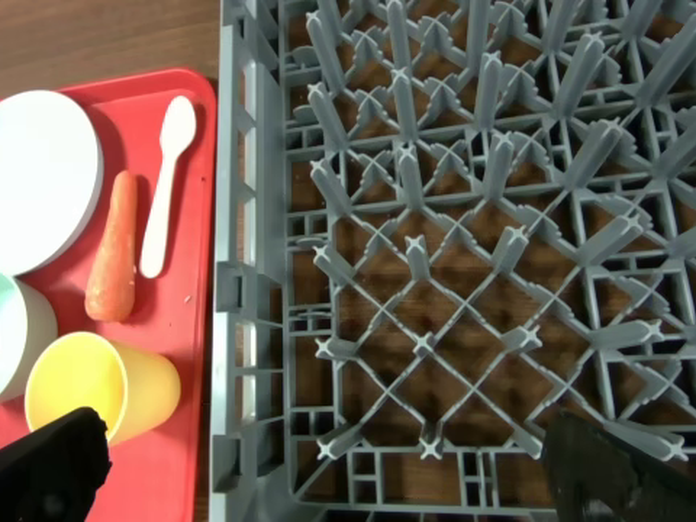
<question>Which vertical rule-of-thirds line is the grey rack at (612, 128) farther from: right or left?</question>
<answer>left</answer>
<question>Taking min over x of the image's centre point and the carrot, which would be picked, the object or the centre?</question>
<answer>the object</answer>
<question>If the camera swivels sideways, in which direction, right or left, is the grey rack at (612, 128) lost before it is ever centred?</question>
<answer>left</answer>
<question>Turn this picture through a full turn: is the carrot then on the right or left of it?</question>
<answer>left</answer>
